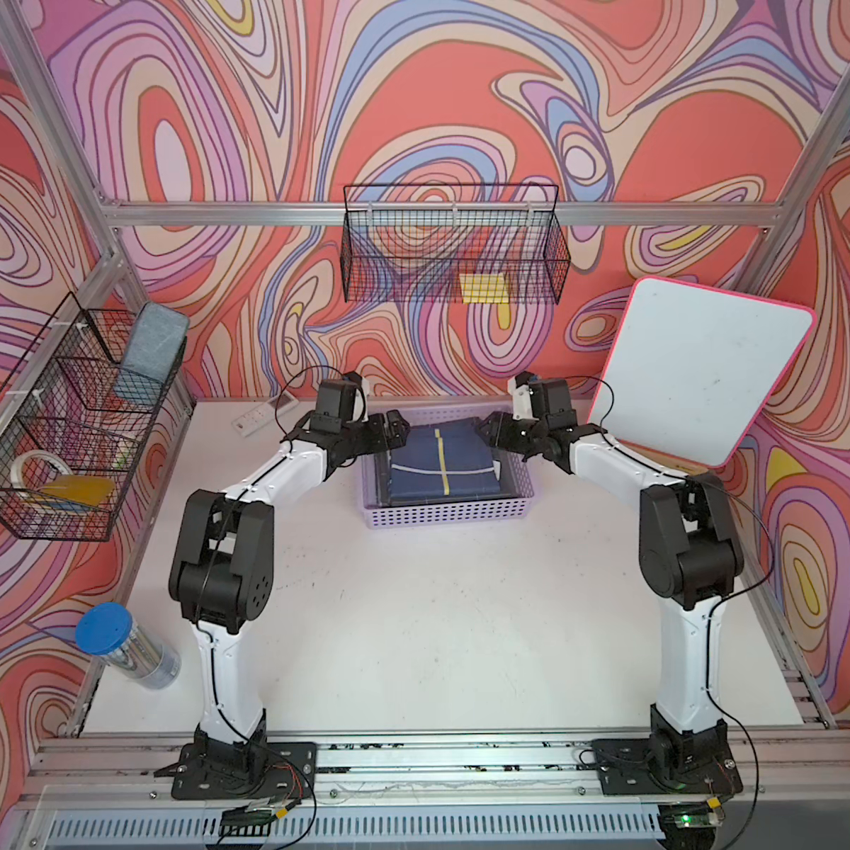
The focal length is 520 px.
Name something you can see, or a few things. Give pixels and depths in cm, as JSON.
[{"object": "grey blue sponge block", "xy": [158, 336], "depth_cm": 82.2}, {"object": "white remote control", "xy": [251, 421], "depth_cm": 116.3}]
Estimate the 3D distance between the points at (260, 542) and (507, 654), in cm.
51.9
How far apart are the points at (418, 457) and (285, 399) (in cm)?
37.7
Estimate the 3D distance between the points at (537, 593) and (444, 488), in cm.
25.3
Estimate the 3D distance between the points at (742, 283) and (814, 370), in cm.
24.7
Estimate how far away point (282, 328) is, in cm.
112.0
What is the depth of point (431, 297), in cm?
108.9
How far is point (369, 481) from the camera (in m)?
1.074
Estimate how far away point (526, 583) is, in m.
0.936
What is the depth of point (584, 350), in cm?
115.9
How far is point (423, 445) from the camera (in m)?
1.076
